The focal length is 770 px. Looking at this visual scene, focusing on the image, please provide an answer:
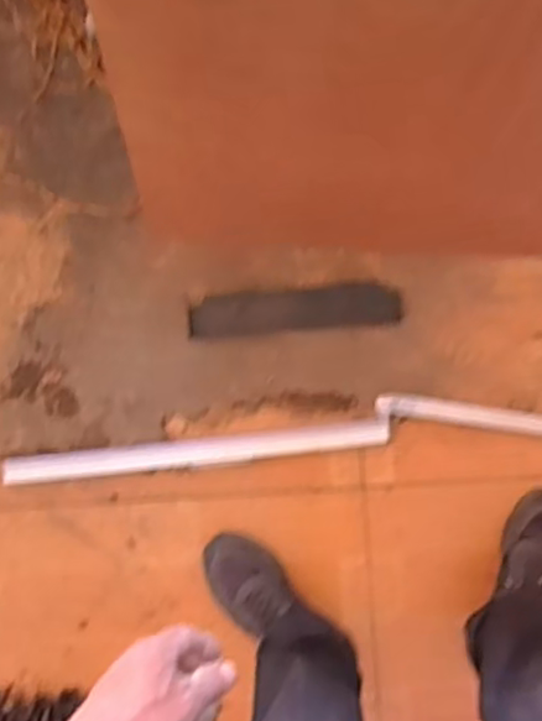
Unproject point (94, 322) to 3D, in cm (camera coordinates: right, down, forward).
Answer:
(-26.1, -5.8, 114.8)

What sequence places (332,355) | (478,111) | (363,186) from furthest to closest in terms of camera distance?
1. (332,355)
2. (363,186)
3. (478,111)

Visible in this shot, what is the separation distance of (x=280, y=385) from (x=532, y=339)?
1.218 ft

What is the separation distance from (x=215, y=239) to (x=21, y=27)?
41.9 cm

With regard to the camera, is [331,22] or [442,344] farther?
[442,344]

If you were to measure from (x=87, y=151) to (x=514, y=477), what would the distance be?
2.617ft

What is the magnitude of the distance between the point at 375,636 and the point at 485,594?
0.569 feet

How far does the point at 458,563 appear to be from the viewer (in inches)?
44.98

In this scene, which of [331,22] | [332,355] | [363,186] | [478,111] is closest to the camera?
[331,22]

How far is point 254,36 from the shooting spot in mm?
794

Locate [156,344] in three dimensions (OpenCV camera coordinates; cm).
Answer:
(-16.8, -2.5, 114.0)

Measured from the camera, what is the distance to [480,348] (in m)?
1.100

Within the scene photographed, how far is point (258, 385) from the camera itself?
1139 millimetres

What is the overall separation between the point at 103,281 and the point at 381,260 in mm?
410

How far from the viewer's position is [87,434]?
3.814 ft

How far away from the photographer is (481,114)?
85.0 centimetres

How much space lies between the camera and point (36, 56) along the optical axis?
3.645 ft

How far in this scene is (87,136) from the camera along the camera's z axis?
1133 mm

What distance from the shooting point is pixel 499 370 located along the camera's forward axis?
110.7cm

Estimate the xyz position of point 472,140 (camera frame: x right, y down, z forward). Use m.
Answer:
(0.241, -0.264, 0.896)

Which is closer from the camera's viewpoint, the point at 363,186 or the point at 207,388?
the point at 363,186

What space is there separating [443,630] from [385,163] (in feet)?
2.240

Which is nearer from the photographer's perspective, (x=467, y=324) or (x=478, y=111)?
(x=478, y=111)
